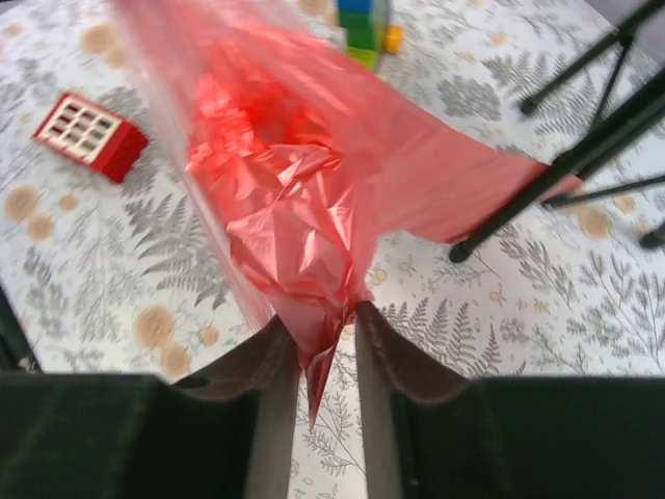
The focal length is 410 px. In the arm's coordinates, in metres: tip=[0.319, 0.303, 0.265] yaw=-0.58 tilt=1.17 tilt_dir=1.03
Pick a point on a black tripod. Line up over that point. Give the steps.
Black tripod: pixel (610, 134)
Spot straight below the gripper: (329, 306)
Error right in the image ≈ 0.146 m
Error up in the image ≈ 0.100 m
Image right, in the arm's axes = (cos(yaw), sin(yaw)) = (cos(-0.58), sin(-0.58)) = (0.836, -0.548)
Image up, in the arm's axes = (-sin(yaw), cos(yaw)) = (0.548, 0.836)
Move = error right × image right + error up × image up = 0.146 × (0.836, -0.548) + 0.100 × (0.548, 0.836) = (0.177, 0.004) m
Goal = tip + move = (0.319, 0.303) + (0.177, 0.004) = (0.496, 0.307) m
Length of the move = √(0.177² + 0.004²) = 0.177 m
Lined up to begin with (within 0.02 m)? 0.177 ≥ 0.02, so no
